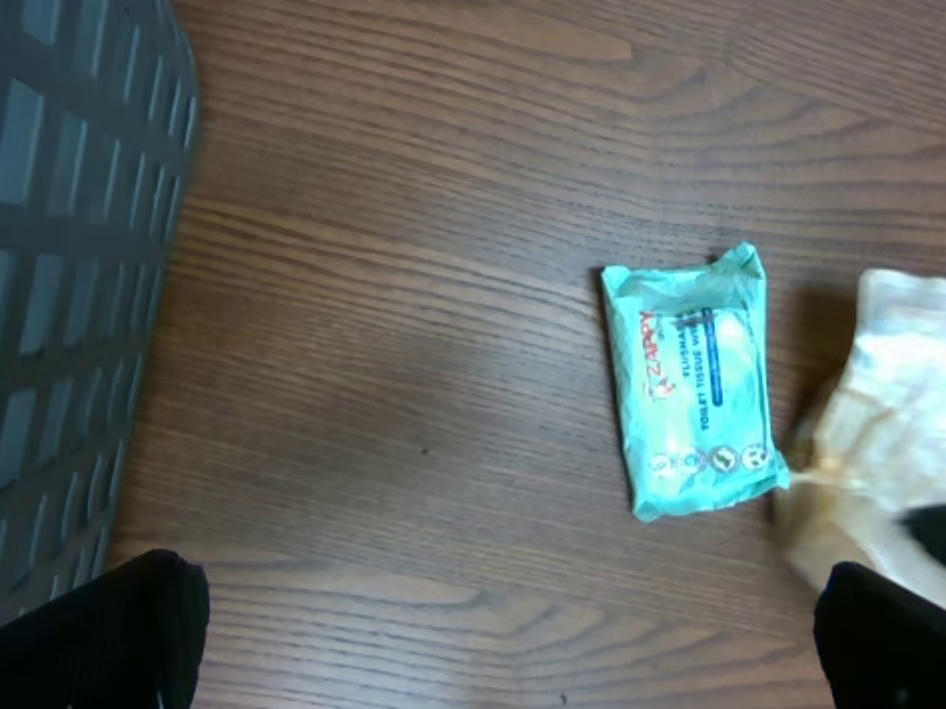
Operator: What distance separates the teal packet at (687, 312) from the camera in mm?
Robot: 310 millimeters.
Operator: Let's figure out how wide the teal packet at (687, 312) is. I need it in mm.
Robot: 70 millimeters.
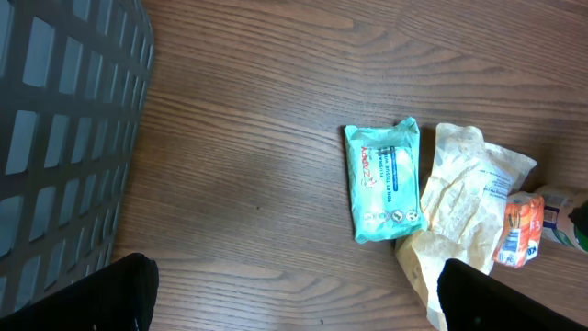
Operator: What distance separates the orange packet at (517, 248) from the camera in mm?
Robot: 309 millimeters.
